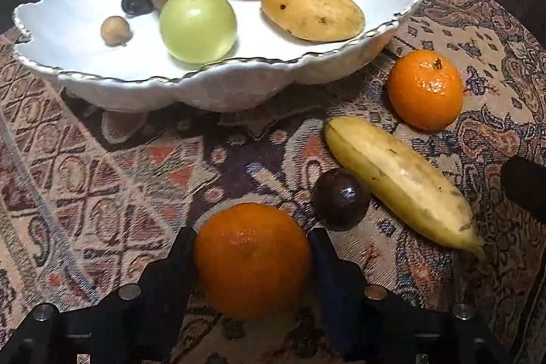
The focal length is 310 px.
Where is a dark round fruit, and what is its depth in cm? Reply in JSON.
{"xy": [341, 198], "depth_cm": 12.4}
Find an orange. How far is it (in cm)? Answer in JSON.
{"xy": [253, 260], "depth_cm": 9.7}
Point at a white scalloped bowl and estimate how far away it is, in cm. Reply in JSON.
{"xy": [68, 20], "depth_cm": 18.5}
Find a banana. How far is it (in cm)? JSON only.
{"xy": [399, 178], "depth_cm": 12.3}
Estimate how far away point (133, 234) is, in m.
0.14
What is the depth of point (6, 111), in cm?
18.9
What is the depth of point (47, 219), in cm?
14.4
